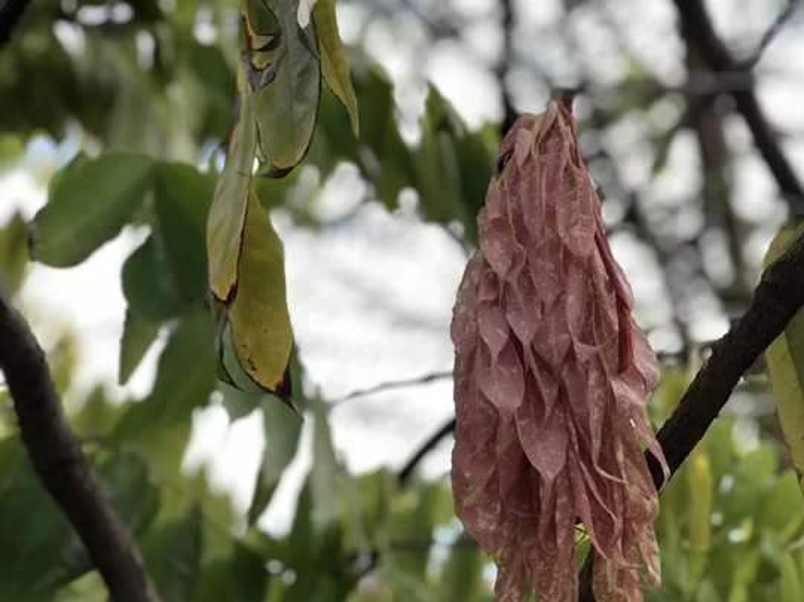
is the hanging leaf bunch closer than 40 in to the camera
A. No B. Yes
B.
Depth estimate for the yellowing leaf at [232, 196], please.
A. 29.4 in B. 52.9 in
A.
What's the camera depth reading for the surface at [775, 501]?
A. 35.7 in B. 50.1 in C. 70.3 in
B.
